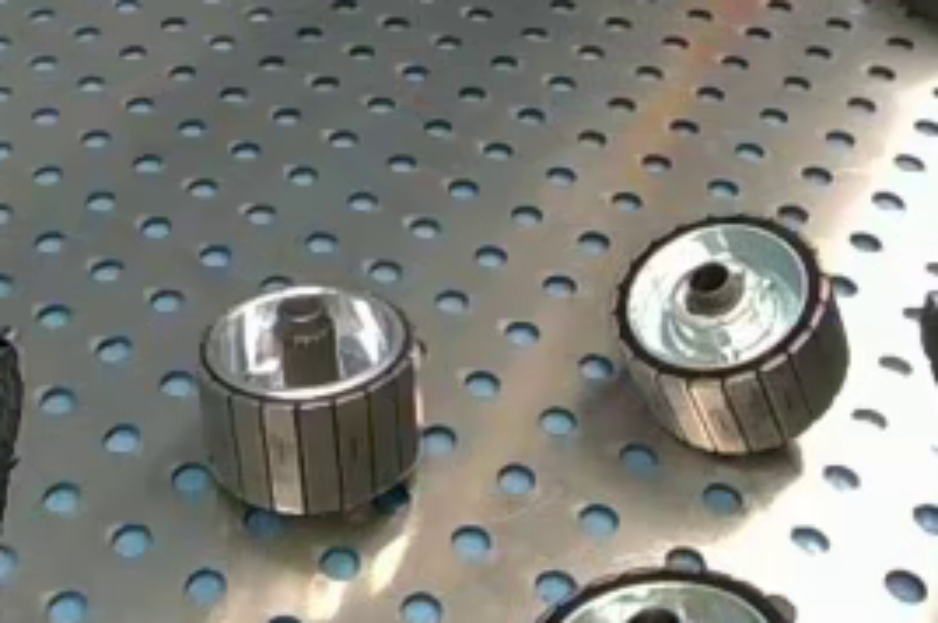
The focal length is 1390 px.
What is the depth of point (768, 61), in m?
0.321
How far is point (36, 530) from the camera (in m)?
0.216
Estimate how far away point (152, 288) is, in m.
0.259
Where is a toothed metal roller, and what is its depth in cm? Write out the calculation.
Location: (733, 330)
Edges: (699, 227), (766, 448)
Span in pixels = sqrt((766 - 699)**2 + (448 - 227)**2) = 231 px
Real span ~ 3.8 cm
Depth = focal length * real span / span in pixels = 1390 * 3.8 / 231 = 22.9 cm
